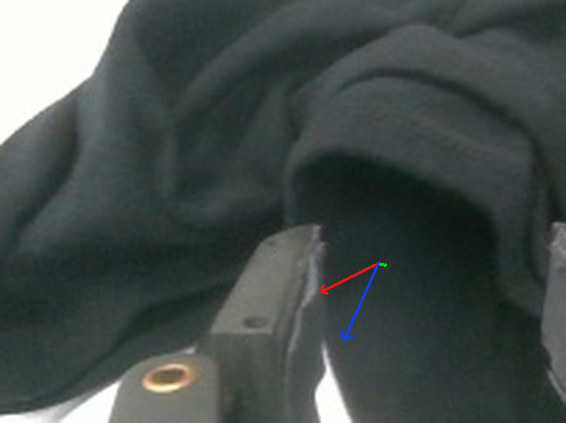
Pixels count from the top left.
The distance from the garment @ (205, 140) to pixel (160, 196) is 2.2 cm.
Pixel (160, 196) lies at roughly 14.6 cm from the camera.
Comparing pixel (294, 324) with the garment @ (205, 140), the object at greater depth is the garment @ (205, 140).
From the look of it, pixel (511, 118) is 13.0 cm from the camera.
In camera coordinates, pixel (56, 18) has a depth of 28.0 cm.
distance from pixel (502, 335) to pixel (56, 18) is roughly 23.7 cm
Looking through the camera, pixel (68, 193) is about 14.2 cm away.
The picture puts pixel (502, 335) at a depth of 12.6 cm.
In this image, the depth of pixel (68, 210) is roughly 13.8 cm.
